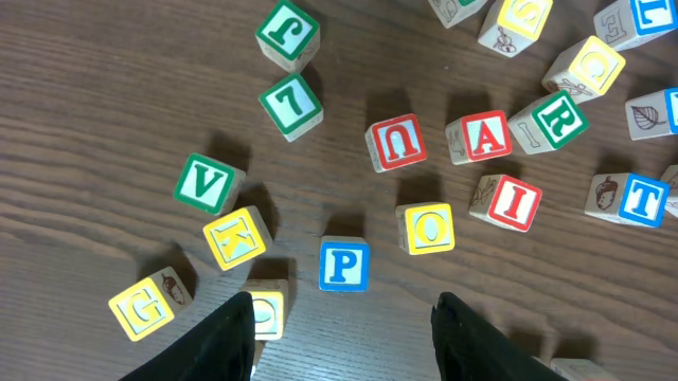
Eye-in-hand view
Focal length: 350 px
distance camera the point at (619, 118)
Use cm.
=> 25.4
distance camera the point at (504, 277)
Use cm.
=> 24.9
distance camera the point at (394, 193)
Use cm.
=> 24.5
distance camera the point at (558, 278)
Use cm.
=> 25.2
distance camera the point at (479, 293)
Use cm.
=> 24.8
distance camera the point at (517, 318)
Use cm.
=> 25.0
